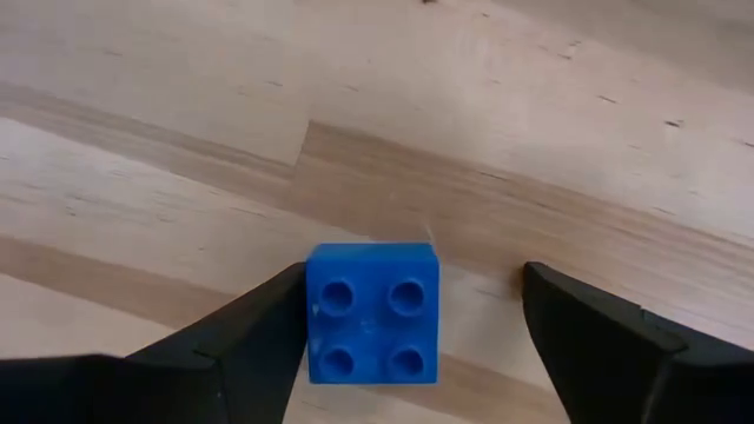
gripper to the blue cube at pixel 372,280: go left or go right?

Left, that's it.

